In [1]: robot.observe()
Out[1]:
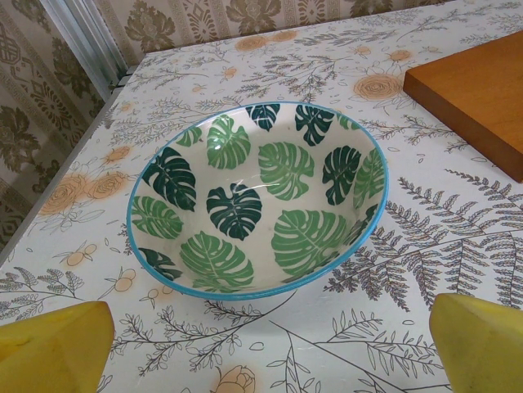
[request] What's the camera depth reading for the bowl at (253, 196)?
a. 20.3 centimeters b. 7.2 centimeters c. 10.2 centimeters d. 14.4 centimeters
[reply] a
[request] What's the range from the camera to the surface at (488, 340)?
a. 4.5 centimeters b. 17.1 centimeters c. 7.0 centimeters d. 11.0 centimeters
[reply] c
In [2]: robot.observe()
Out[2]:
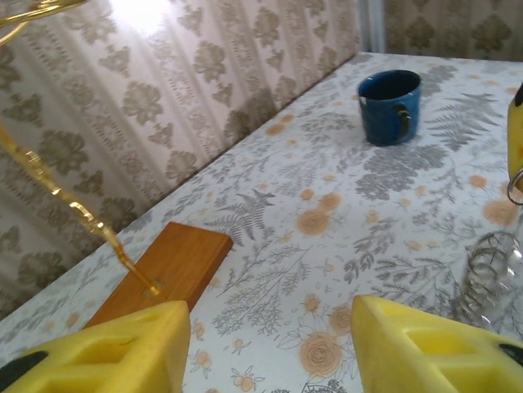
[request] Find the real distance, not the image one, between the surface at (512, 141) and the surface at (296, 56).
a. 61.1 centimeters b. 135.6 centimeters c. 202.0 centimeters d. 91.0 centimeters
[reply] a
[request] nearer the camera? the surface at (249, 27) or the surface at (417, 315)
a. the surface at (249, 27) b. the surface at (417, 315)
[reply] b
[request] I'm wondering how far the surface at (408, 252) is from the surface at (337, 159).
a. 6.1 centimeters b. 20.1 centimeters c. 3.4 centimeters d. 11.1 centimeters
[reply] b
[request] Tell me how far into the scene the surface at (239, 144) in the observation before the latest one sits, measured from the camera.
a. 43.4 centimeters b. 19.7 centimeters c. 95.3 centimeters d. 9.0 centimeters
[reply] b
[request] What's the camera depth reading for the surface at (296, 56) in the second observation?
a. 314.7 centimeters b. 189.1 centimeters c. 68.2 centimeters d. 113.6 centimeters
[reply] c
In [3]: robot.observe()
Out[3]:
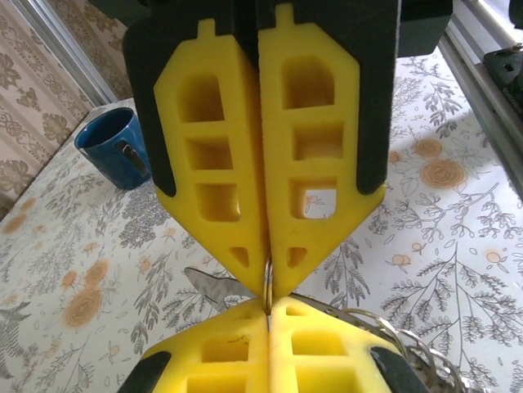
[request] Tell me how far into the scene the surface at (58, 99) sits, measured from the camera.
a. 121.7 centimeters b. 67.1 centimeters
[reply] b
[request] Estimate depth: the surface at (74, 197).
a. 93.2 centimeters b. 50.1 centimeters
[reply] b
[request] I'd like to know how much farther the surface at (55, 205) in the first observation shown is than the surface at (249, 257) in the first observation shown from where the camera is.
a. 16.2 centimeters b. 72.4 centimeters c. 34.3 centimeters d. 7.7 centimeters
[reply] d
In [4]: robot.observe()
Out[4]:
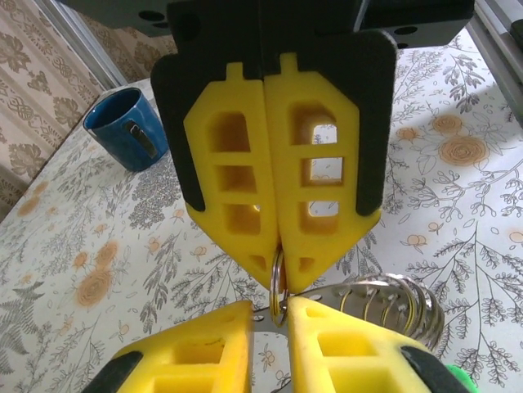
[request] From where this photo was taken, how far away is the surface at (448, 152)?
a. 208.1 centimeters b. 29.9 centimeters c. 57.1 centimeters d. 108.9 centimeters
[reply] b
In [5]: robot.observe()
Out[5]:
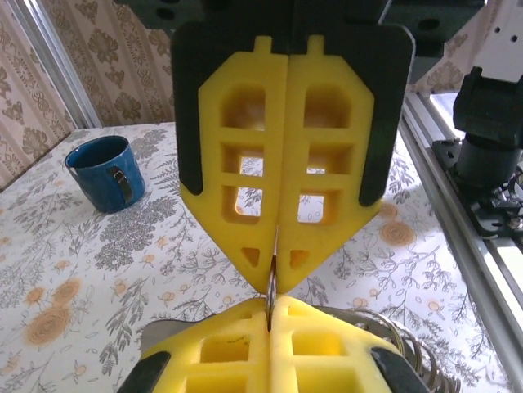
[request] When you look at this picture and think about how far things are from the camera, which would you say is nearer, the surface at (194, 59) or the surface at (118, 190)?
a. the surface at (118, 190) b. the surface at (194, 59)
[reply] b
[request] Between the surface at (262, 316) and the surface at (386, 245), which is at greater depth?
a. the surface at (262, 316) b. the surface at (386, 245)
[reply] b
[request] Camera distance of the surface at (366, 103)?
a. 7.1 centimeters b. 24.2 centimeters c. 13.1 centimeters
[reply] a
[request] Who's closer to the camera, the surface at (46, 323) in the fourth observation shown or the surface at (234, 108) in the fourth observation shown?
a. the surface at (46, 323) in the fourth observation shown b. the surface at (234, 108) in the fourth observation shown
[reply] b
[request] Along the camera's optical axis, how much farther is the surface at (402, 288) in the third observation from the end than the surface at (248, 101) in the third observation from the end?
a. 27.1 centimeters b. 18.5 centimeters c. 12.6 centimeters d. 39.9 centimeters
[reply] b
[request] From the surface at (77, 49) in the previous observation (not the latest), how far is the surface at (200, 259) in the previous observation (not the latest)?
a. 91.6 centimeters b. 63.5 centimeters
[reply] b
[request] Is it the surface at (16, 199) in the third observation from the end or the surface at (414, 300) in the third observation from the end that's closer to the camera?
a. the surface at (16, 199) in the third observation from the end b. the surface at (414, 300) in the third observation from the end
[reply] b
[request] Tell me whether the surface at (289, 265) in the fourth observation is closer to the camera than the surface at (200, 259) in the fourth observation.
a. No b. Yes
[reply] b
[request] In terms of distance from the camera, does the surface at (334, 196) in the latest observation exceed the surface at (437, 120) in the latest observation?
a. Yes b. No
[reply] b
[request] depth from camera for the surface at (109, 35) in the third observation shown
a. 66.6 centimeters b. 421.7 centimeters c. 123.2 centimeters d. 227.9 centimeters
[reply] a
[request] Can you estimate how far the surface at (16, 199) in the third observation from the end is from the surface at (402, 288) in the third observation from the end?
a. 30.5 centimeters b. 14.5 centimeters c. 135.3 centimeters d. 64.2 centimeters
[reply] d
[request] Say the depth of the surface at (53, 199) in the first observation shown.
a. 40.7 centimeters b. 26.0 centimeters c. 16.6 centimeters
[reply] b
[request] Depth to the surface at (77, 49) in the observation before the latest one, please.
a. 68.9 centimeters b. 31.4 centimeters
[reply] a
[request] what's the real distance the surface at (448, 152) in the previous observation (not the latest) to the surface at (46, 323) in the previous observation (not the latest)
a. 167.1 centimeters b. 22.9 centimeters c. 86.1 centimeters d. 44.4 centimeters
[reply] d
